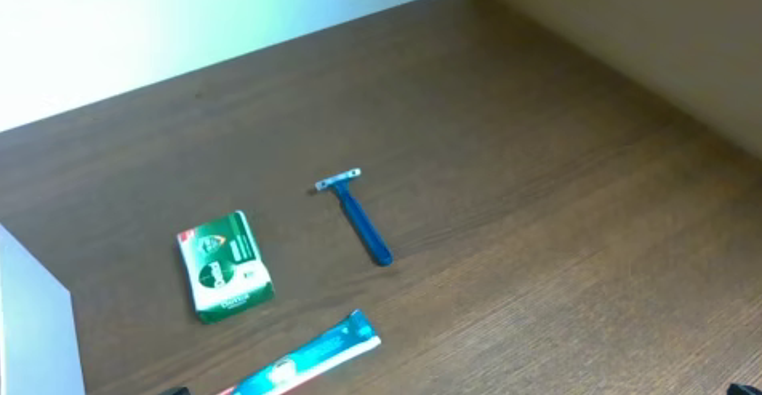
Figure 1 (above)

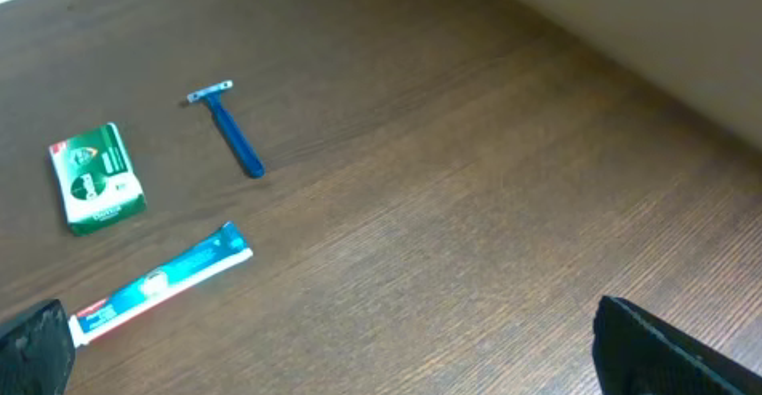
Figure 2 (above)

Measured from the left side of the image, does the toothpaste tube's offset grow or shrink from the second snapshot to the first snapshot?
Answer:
Grow
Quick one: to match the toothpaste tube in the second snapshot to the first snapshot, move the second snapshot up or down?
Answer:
Down
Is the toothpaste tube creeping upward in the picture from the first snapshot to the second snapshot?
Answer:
Yes
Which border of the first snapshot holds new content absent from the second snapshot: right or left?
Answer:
Left
